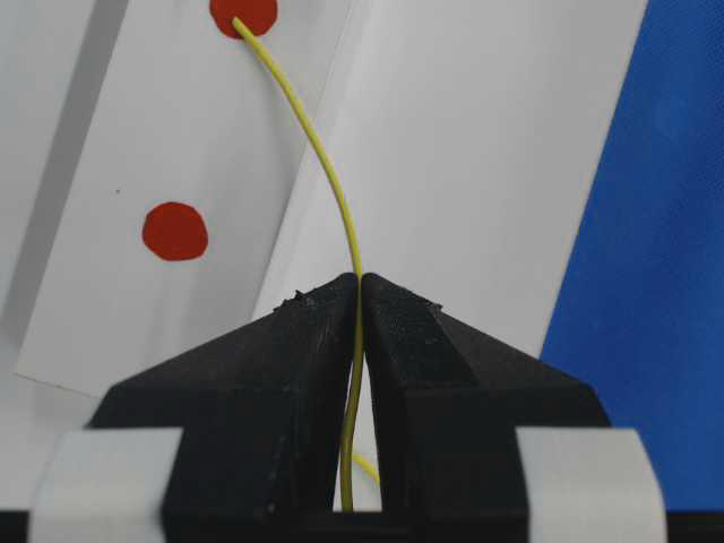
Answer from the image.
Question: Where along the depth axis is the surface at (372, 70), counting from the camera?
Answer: 21 cm.

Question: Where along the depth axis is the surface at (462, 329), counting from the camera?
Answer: 11 cm.

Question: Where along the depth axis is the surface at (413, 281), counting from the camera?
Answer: 22 cm.

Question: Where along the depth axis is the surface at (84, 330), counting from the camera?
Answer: 19 cm.

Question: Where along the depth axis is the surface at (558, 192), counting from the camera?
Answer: 22 cm.

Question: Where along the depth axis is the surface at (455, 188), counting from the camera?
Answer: 22 cm.

